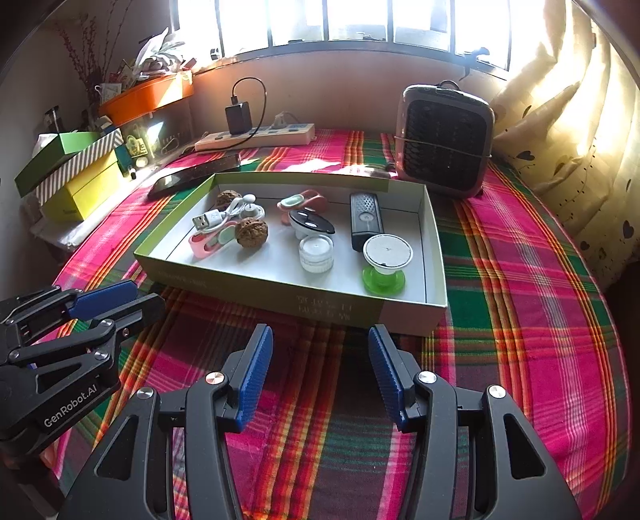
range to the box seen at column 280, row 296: 14.9 cm
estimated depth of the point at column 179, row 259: 21.0 cm
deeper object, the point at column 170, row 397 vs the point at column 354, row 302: the point at column 354, row 302
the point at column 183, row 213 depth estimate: 22.5 cm
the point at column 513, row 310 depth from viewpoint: 15.3 cm
